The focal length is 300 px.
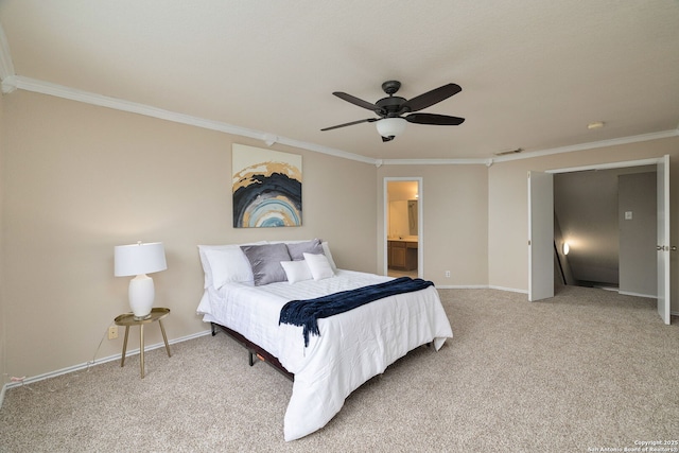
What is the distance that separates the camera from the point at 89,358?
8.73ft

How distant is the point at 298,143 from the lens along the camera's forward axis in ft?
13.9

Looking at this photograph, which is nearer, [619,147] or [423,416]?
[423,416]

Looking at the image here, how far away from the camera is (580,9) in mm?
1652

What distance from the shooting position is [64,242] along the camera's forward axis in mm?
2553

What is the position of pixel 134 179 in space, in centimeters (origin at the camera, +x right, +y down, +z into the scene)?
(-200, -45, 293)

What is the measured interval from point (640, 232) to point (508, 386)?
462 centimetres

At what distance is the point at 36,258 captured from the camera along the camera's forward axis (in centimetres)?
244

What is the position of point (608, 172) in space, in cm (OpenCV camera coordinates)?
(481, -97, 538)

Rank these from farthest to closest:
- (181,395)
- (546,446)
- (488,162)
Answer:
(488,162) → (181,395) → (546,446)

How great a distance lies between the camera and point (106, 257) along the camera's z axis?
2758 millimetres

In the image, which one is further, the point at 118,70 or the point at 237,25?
the point at 118,70

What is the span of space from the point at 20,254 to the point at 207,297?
1.48 metres

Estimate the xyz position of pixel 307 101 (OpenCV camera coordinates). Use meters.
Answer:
(-0.31, -1.20, 2.88)

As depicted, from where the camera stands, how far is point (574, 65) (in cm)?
224

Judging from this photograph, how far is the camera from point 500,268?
5.39 m

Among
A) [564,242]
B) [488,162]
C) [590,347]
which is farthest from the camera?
[564,242]

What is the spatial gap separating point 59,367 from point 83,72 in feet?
7.90

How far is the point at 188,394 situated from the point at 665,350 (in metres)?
4.25

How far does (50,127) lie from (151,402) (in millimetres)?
2367

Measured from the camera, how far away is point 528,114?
10.7ft

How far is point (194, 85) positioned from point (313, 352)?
2.35m
